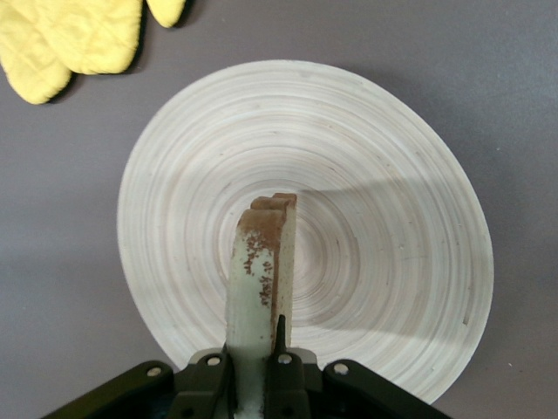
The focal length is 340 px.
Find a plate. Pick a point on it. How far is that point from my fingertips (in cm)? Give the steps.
Where the fingertips would meet: at (258, 333), depth ~ 16.4 cm
Plate: at (394, 265), depth ~ 24.6 cm
Forward = object depth - fingertip depth = 24.6 - 16.4 = 8.2 cm
Right of the fingertips ~ 9.4 cm
Down from the fingertips ~ -2.0 cm
Total distance = sqrt(forward**2 + right**2 + down**2) = sqrt(8.2**2 + 9.4**2 + (-2.0)**2) = 12.6 cm
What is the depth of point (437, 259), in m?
0.23
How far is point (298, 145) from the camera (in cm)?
25.1
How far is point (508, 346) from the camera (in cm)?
25.1
